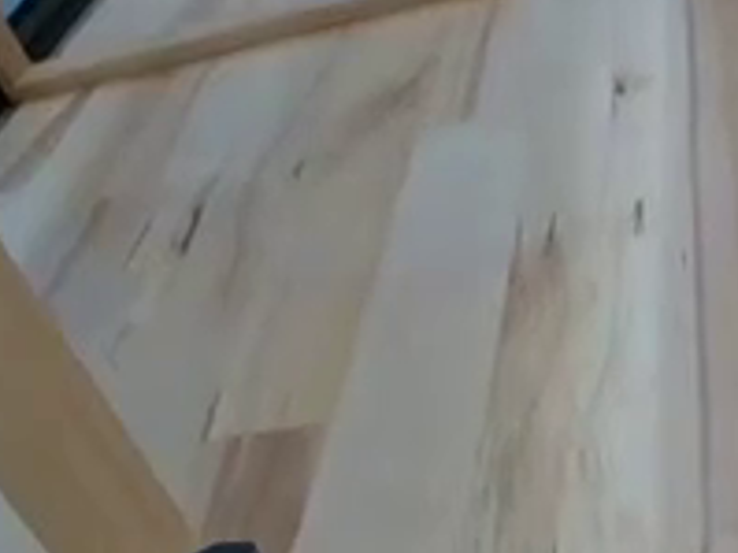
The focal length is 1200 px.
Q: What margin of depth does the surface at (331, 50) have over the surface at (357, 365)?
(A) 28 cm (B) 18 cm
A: B
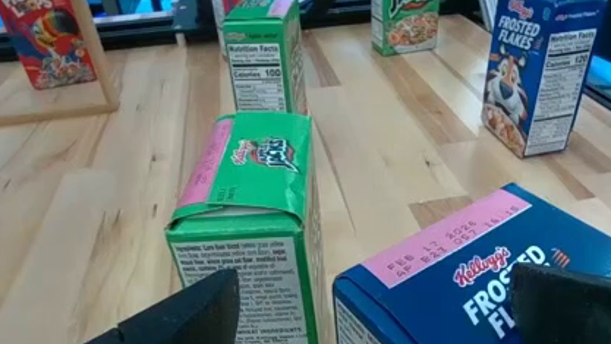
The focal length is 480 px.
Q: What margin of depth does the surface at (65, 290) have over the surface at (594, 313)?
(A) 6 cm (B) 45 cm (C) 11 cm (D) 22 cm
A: D
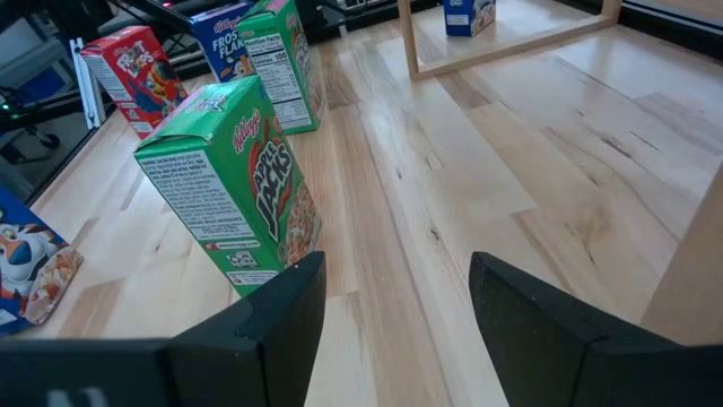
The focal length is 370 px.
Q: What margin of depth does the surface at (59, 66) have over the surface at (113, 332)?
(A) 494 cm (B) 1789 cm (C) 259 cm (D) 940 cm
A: C
